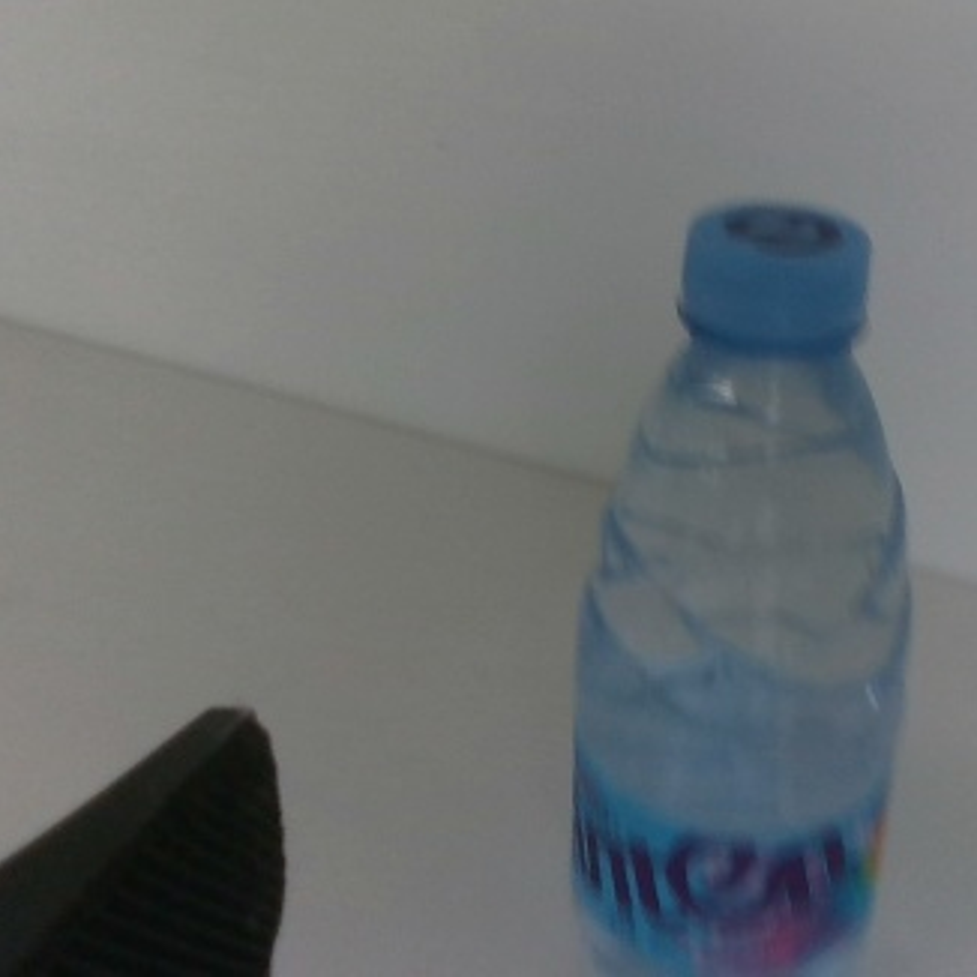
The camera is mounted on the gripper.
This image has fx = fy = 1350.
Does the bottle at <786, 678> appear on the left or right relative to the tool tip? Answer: right
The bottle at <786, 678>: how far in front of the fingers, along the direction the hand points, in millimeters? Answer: 115
